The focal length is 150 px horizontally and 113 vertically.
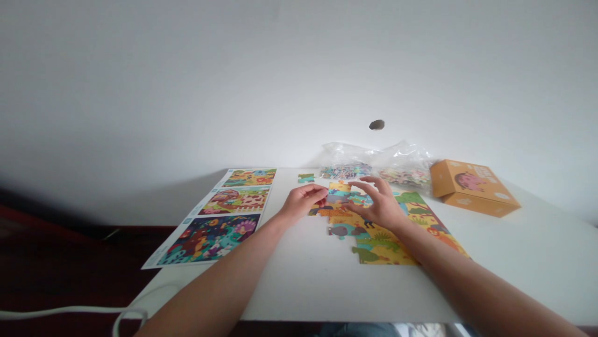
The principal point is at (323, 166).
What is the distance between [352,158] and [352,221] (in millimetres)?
263

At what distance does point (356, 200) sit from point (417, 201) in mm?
166

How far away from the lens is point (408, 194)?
0.418m

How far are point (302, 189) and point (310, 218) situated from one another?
10.1 centimetres

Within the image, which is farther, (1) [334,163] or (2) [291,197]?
(1) [334,163]

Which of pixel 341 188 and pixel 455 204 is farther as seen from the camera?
pixel 455 204

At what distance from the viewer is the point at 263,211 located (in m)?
0.362

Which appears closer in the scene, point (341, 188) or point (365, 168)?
point (341, 188)

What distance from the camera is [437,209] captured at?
401mm

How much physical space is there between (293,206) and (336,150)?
11.12 inches

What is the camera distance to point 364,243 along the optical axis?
0.292 metres

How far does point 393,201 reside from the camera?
28.3 cm

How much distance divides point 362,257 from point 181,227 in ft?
1.304

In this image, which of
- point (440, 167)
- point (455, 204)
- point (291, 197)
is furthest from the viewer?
point (440, 167)

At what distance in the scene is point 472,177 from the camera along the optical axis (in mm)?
407

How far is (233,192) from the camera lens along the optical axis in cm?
42.4

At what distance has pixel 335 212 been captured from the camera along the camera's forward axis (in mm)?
360

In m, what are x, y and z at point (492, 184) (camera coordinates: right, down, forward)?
(0.440, 0.062, 0.379)

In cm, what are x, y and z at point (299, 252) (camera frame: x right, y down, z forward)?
(-4.8, 21.8, 27.8)

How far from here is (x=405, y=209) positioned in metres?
0.368

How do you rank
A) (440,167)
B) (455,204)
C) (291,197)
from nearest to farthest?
(291,197) → (455,204) → (440,167)

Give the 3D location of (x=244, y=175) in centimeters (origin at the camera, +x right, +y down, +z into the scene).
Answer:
(-27.9, 4.2, 50.7)

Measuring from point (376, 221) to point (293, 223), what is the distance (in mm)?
159
